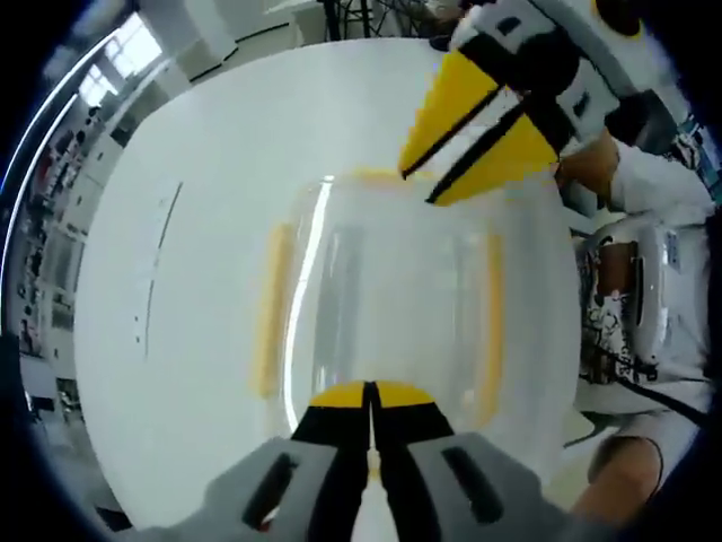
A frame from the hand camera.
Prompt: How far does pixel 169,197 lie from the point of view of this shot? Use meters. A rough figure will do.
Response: 0.29

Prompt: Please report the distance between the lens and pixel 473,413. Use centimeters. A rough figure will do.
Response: 17

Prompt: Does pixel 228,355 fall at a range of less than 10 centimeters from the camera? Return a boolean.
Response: false

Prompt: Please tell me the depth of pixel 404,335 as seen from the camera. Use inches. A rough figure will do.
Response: 8

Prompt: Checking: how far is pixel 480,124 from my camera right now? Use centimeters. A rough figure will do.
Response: 26

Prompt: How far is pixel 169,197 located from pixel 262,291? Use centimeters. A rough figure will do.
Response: 28

